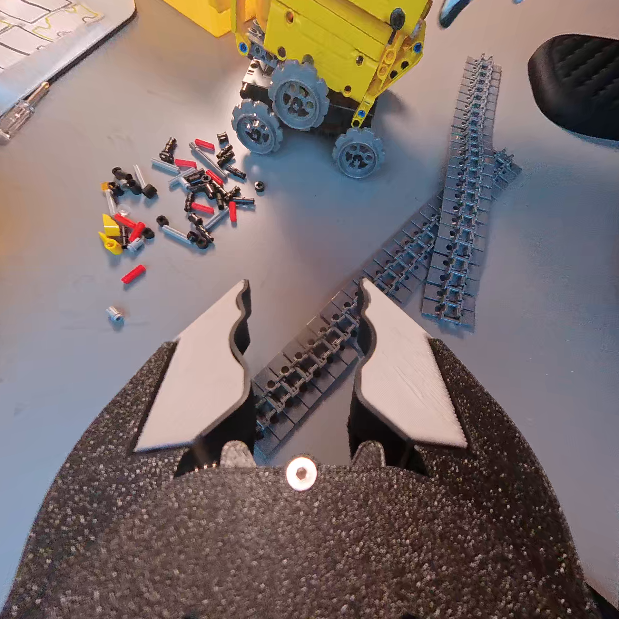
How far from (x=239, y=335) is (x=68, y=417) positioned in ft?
0.435

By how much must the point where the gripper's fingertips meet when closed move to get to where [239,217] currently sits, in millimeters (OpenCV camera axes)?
(-53, -56, 46)

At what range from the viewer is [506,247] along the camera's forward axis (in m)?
0.209

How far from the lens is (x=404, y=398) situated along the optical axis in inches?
2.84

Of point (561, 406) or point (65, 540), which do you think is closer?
point (65, 540)

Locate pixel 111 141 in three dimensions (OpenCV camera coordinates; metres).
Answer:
(-0.161, -0.136, 0.210)

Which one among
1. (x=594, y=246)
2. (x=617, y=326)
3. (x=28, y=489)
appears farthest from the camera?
(x=594, y=246)

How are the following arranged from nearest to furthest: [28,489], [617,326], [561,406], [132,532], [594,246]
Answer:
[132,532] → [28,489] → [561,406] → [617,326] → [594,246]

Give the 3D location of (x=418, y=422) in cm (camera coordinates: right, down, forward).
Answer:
(2.8, 2.9, 6.6)

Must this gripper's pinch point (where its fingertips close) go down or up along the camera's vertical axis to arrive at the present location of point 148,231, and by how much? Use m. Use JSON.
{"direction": "up", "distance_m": 0.042}

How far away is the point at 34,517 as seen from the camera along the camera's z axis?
0.133 metres

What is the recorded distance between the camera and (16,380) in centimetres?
15.3

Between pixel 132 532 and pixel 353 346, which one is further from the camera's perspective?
pixel 353 346

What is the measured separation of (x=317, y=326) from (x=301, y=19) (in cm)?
18.6

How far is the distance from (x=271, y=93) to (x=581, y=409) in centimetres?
29.0

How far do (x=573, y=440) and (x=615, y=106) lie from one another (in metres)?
0.305

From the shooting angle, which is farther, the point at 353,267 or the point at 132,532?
the point at 353,267

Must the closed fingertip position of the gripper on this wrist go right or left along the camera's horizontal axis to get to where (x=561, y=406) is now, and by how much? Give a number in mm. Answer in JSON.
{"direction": "right", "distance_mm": 168}

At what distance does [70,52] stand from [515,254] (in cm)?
41.6

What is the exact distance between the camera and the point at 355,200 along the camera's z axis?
0.212 metres

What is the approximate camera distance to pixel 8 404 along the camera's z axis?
5.85 inches

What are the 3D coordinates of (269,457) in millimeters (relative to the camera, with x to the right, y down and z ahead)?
(-23, 86, 151)

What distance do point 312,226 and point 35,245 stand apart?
0.193m

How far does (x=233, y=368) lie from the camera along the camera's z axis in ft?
0.266

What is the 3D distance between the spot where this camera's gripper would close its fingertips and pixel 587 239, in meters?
0.246

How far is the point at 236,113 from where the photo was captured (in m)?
0.188

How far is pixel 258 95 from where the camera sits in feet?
0.663
